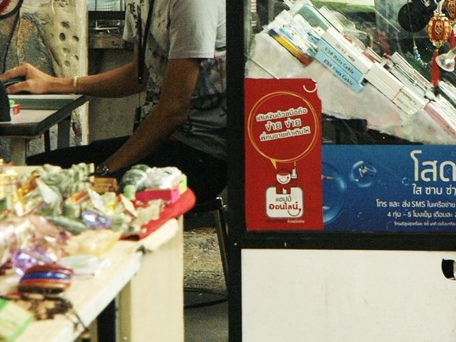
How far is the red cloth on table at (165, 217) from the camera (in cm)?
678.1
